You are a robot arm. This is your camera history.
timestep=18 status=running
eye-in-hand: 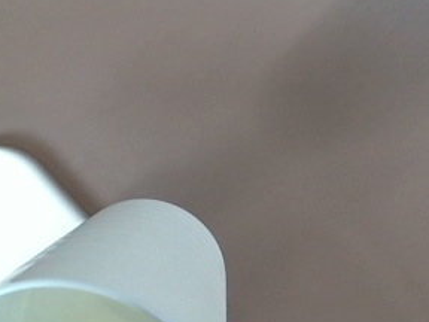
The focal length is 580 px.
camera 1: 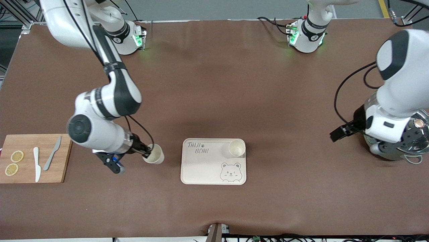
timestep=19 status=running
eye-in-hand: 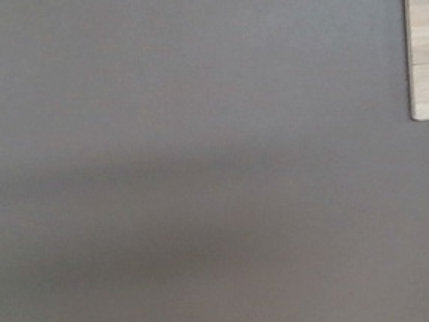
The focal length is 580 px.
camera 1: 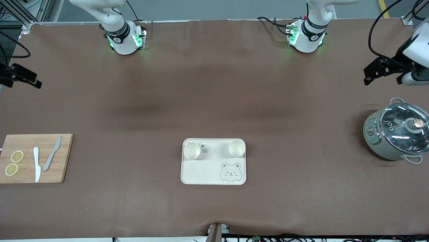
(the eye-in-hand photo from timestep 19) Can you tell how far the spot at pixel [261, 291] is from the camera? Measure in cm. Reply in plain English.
I'd estimate 62.1 cm.
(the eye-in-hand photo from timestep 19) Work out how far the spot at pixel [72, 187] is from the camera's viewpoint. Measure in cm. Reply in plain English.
About 62.6 cm.
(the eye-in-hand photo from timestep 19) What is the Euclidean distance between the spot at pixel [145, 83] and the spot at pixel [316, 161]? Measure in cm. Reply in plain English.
Somewhere around 19.4 cm.
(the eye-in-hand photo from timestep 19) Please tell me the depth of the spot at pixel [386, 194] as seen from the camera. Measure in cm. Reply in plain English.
59.0 cm.
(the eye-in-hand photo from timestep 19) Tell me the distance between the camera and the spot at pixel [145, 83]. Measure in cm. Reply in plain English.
Depth: 59.9 cm.
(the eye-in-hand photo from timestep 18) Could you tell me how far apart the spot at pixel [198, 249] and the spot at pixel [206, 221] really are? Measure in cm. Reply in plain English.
They're about 14.5 cm apart.
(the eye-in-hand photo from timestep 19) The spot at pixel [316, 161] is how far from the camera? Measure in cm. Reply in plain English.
The spot at pixel [316, 161] sits about 59.2 cm away.
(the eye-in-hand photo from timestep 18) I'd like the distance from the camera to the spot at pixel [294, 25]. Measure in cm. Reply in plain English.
Somewhere near 30.4 cm.
